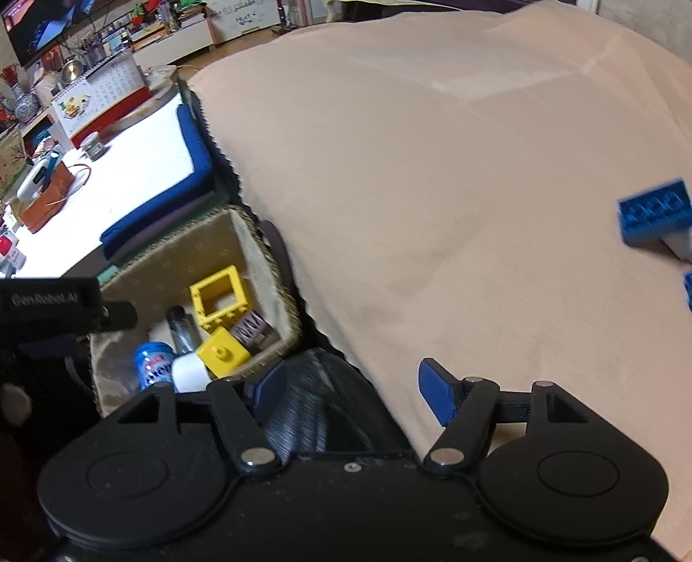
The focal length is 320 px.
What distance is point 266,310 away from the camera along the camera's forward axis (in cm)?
34.3

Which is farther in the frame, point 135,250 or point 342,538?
point 135,250

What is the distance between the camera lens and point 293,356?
0.251 metres

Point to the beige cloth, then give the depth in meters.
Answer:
(432, 172), 0.238 meters

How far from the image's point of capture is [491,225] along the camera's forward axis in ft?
0.673

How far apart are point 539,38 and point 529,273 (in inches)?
22.93

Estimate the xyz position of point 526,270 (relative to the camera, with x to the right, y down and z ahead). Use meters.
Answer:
(0.109, -0.010, 0.185)

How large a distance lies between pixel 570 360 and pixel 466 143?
7.57 inches

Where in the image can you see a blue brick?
(652,212)

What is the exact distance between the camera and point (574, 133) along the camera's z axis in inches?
9.42

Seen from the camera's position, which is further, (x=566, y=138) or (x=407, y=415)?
(x=566, y=138)

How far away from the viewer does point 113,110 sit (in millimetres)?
548

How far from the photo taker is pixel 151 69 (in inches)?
31.04

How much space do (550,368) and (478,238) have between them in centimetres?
9.6

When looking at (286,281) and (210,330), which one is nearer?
(286,281)

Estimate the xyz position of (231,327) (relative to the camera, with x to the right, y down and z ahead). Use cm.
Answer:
(-13.6, 4.5, 33.8)

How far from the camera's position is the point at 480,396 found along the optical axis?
0.081m

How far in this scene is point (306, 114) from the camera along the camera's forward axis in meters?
0.321

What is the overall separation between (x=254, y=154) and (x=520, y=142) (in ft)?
0.878
